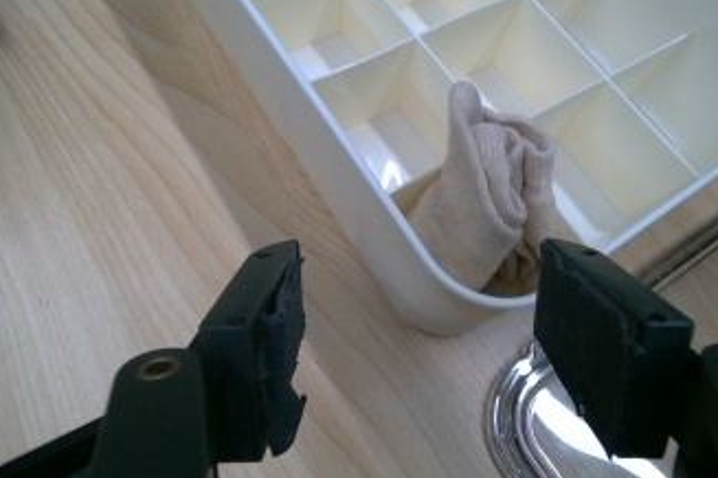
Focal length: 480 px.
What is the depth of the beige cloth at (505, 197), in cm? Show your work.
True size ≈ 3.8 cm
Opposite edges: (440, 176), (553, 214)
Size in pixels = √((553 - 440)² + (214 - 176)²) = 119 px
Distance = focal length × true size / size in pixels = 480 × 3.8 / 119 = 15.3 cm
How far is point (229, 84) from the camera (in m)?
0.242
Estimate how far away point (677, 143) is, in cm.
25.9
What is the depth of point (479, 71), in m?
0.261
